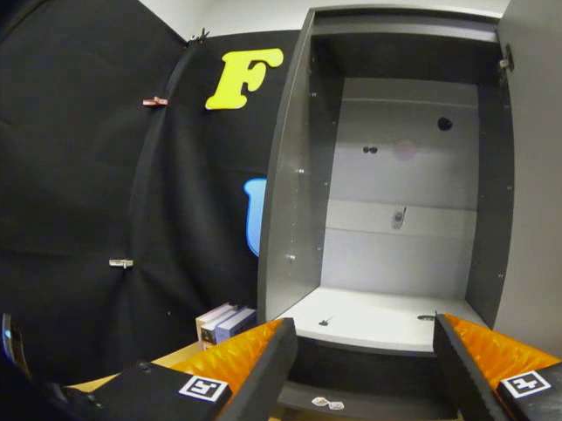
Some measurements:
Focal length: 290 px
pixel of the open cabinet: column 404, row 223
